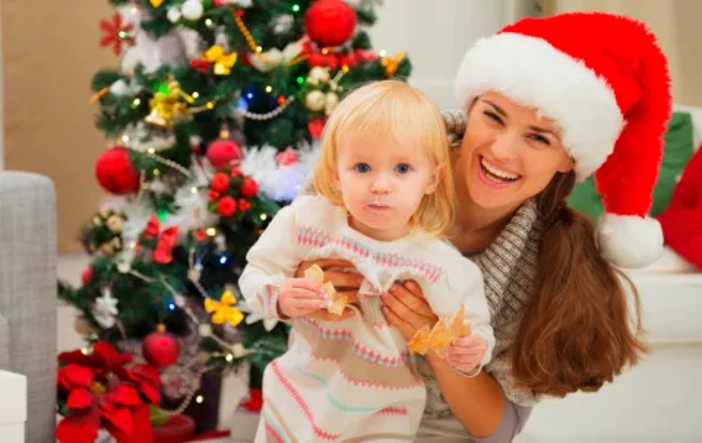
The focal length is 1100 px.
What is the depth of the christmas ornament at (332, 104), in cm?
265.8
